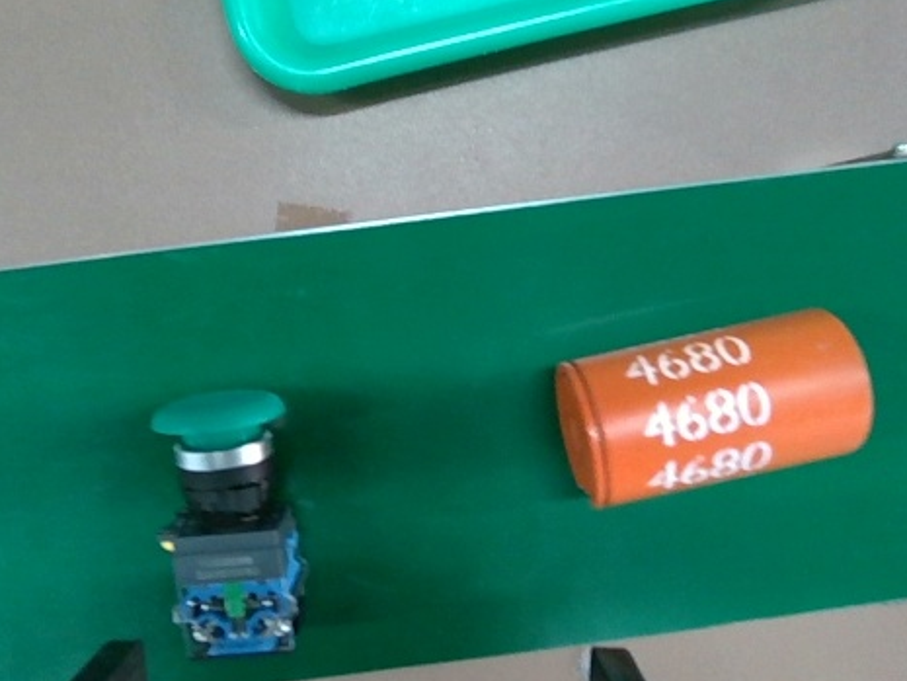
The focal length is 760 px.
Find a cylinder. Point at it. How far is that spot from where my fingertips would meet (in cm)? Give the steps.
Where the fingertips would meet: pixel (374, 664), depth ≈ 16.4 cm
Cylinder: pixel (755, 397), depth ≈ 20.4 cm
Forward = object depth - fingertip depth = 20.4 - 16.4 = 4.0 cm
Right of the fingertips ≈ 10.1 cm
Down from the fingertips ≈ -5.8 cm
Total distance = √(forward² + right² + down²) = √(4.0² + 10.1² + (-5.8)²) = 12.3 cm
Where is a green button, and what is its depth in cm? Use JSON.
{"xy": [221, 420], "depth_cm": 21.3}
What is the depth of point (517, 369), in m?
0.241
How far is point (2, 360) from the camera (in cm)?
23.4
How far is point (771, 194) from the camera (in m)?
0.235
